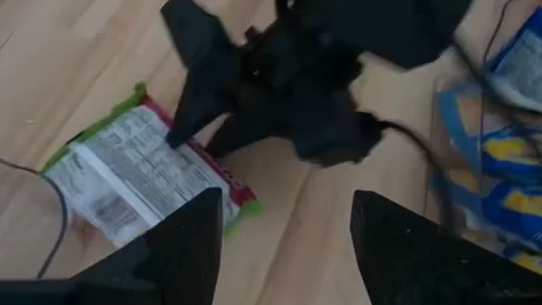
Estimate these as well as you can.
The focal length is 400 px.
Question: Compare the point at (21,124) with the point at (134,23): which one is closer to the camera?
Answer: The point at (21,124).

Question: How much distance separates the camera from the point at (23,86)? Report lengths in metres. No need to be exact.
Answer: 0.32 m.

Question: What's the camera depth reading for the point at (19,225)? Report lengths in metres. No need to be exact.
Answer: 0.29 m.

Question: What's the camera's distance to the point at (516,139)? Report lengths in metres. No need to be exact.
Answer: 0.35 m.

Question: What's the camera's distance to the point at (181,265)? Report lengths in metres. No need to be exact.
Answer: 0.07 m.

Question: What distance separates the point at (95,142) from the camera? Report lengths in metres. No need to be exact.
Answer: 0.28 m.

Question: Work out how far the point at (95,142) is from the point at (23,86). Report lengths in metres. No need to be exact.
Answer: 0.11 m.

